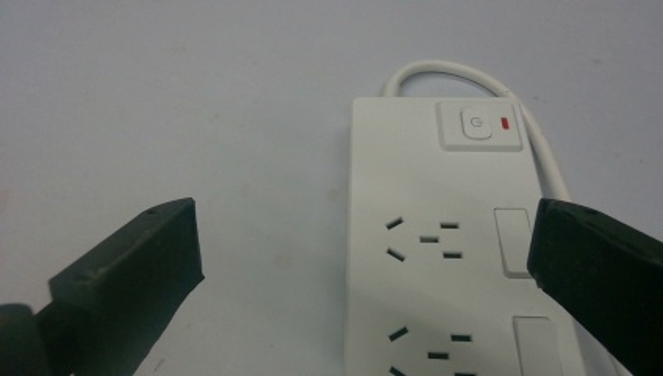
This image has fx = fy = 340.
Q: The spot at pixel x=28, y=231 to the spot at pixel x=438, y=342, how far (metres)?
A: approximately 0.213 m
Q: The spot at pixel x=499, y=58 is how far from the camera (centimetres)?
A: approximately 21.8 cm
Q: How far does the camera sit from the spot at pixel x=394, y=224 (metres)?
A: approximately 0.147 m
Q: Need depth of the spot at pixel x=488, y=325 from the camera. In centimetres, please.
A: approximately 12.8 cm
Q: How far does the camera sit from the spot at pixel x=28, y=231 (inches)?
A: approximately 7.1 in
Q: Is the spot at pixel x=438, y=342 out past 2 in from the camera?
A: yes
